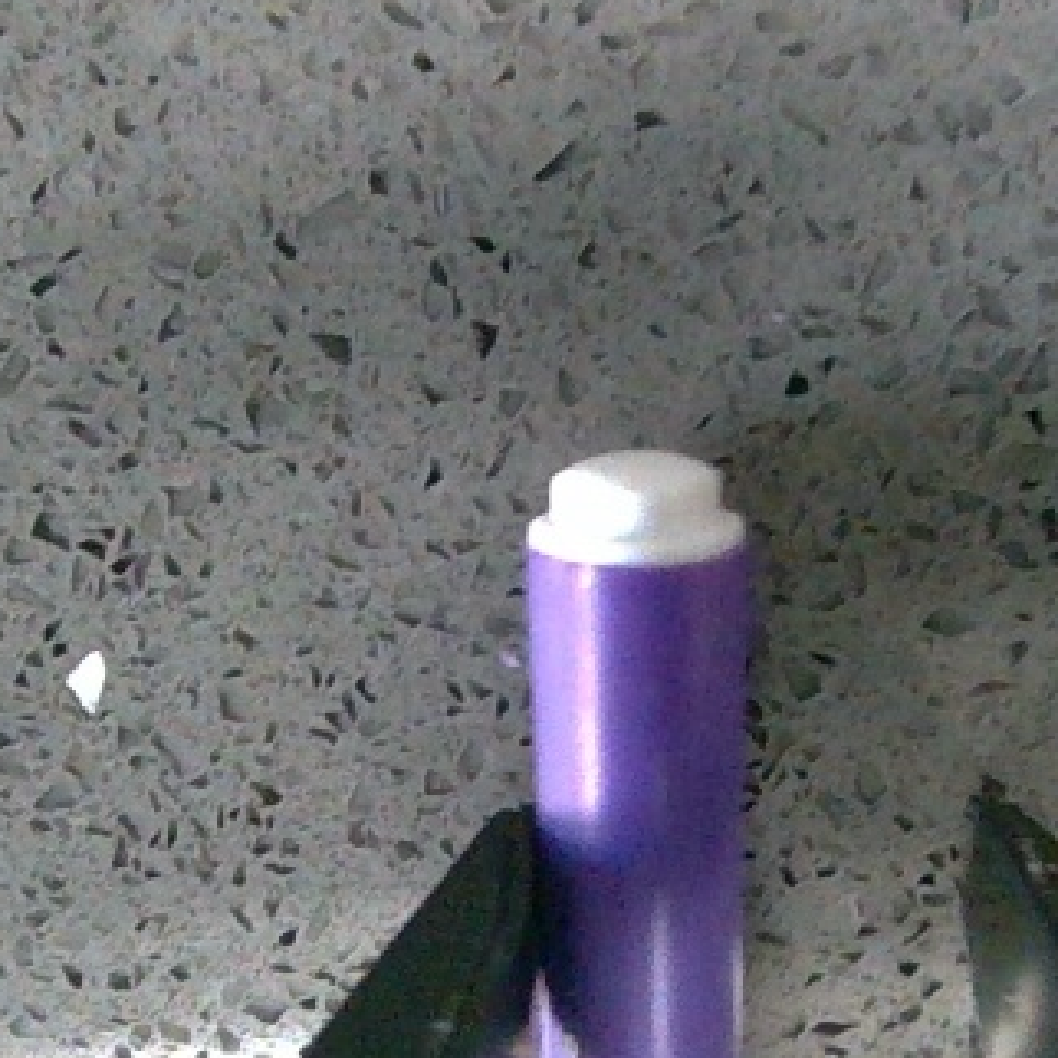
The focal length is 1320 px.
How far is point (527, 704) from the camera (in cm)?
10.5
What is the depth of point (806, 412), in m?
0.098
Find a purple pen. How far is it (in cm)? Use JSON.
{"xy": [639, 570], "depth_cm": 8.6}
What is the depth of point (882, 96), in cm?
9.4
